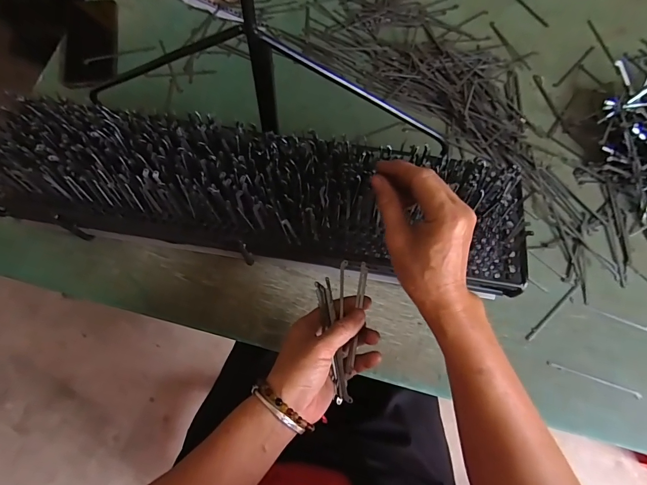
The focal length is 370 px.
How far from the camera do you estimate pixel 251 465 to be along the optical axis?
30.3cm

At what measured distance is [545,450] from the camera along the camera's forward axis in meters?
0.279

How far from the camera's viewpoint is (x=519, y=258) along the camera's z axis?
1.348 ft

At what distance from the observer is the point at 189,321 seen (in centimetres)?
44.2

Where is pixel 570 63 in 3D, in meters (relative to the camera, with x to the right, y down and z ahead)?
(0.393, -0.286, 0.612)

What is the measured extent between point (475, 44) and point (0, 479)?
148.5 centimetres

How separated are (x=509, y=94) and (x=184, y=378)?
3.257 ft

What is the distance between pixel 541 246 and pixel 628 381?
0.606ft

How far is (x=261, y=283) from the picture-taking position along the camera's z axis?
468 mm

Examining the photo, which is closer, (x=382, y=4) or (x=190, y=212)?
(x=190, y=212)

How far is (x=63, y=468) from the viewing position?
914mm

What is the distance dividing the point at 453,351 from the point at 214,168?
0.924 ft

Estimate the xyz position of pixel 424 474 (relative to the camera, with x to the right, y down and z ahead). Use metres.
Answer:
(0.118, 0.275, 0.443)

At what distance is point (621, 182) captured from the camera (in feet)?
1.806

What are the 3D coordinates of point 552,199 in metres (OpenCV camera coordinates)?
(0.315, -0.059, 0.528)

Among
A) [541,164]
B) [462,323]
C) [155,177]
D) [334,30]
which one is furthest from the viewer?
[334,30]

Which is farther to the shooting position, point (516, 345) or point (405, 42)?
point (405, 42)

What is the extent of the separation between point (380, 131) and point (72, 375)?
100.9 centimetres

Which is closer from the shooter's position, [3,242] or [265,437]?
[265,437]

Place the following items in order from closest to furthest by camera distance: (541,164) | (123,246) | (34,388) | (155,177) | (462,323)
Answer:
(462,323), (155,177), (123,246), (541,164), (34,388)

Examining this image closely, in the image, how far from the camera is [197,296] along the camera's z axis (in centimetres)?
45.2

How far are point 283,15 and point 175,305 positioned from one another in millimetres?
499

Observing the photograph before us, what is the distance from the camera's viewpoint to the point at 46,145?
36.9cm
